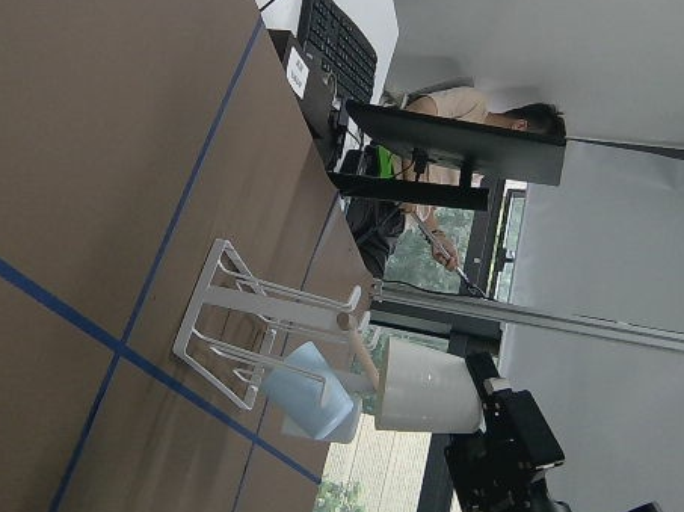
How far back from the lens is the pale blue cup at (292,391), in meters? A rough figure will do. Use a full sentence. The depth of the pale blue cup at (292,391) is 0.72 m.
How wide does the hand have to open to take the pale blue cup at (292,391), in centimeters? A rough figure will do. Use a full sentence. The pale blue cup at (292,391) is roughly 8 cm across.
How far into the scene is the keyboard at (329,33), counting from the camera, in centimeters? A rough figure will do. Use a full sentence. Seen from the camera, the keyboard at (329,33) lies at a depth of 127 cm.
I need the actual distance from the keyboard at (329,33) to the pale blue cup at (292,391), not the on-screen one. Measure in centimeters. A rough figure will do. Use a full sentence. In the real scene, the keyboard at (329,33) and the pale blue cup at (292,391) are separated by 73 cm, point to point.
